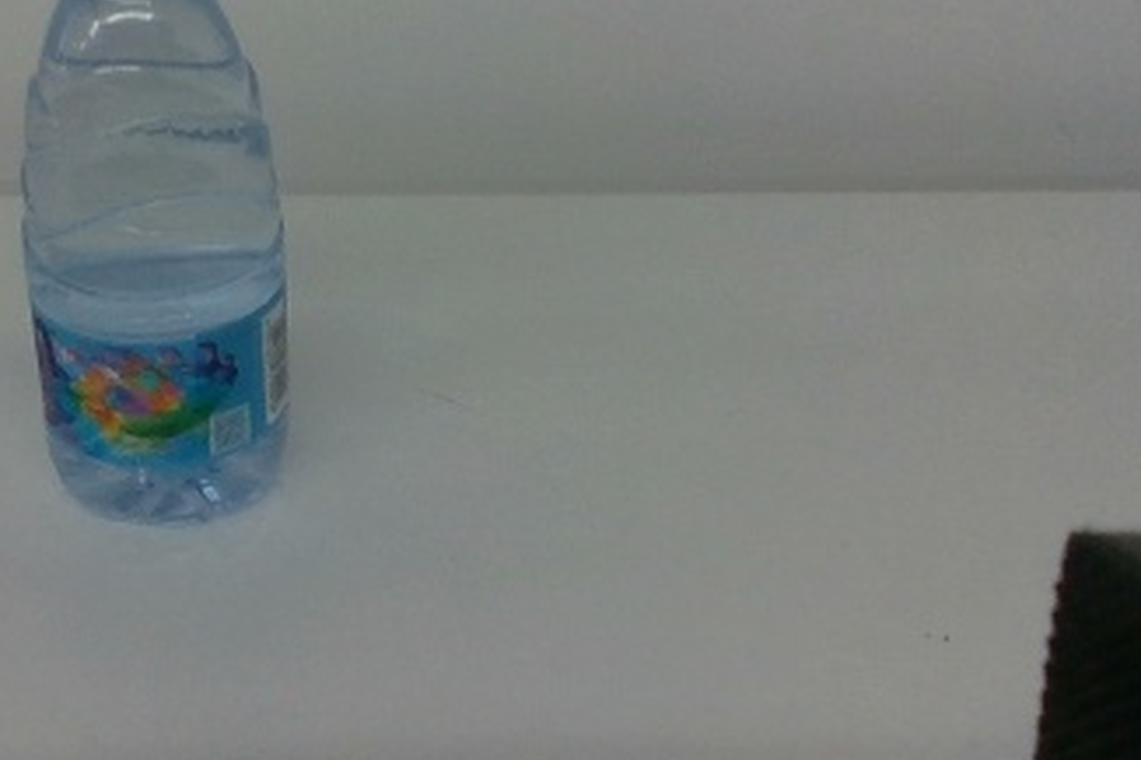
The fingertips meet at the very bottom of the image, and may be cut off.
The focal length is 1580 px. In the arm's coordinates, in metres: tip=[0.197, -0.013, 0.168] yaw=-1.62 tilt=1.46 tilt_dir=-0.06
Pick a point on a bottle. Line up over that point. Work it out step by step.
Bottle: at (148, 173)
Where the gripper would land: below the image
Gap right in the image ≈ -0.056 m
Gap up in the image ≈ 0.244 m
Image right, in the arm's axes = (cos(yaw), sin(yaw)) = (cos(-1.62), sin(-1.62)) = (-0.049, -0.999)
Image up, in the arm's axes = (-sin(yaw), cos(yaw)) = (0.999, -0.049)
Move = gap right × image right + gap up × image up = -0.056 × (-0.049, -0.999) + 0.244 × (0.999, -0.049) = (0.246, 0.044) m
Target = tip + move = (0.197, -0.013) + (0.246, 0.044) = (0.443, 0.031) m
Distance to move = √(0.246² + 0.044²) = 0.250 m
Lined up before the move (within 0.02 m)? 0.250 ≥ 0.02, so no
